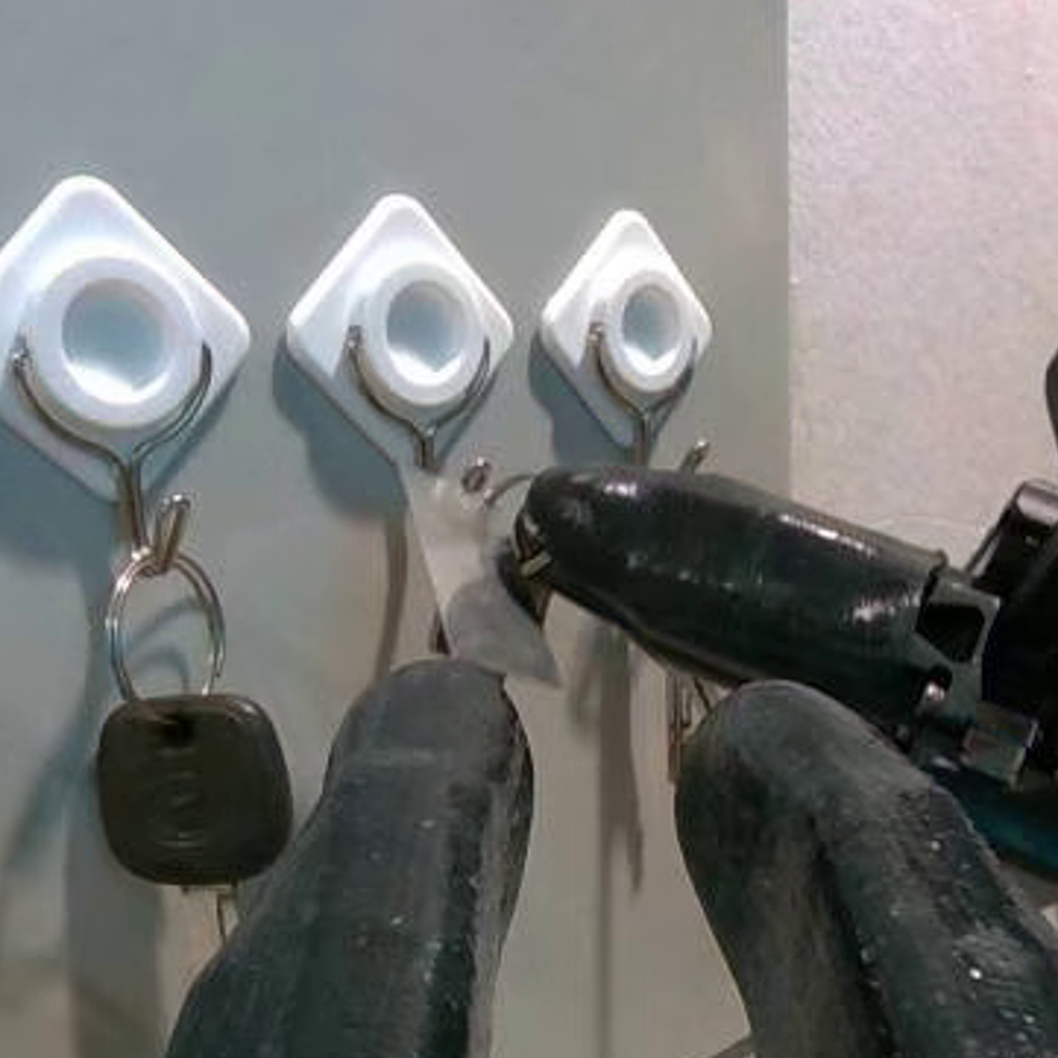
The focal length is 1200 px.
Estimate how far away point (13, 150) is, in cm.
18.2
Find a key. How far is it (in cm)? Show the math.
Position in the image: (191, 763)
Opposite edges: (98, 791), (288, 791)
Apparent size = 288 - 98 = 190 px
Real size ≈ 3.1 cm
Depth = focal length · real size / apparent size = 1200 · 3.1 / 190 = 19.6 cm
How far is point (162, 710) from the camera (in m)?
0.20
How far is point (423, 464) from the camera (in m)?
0.24
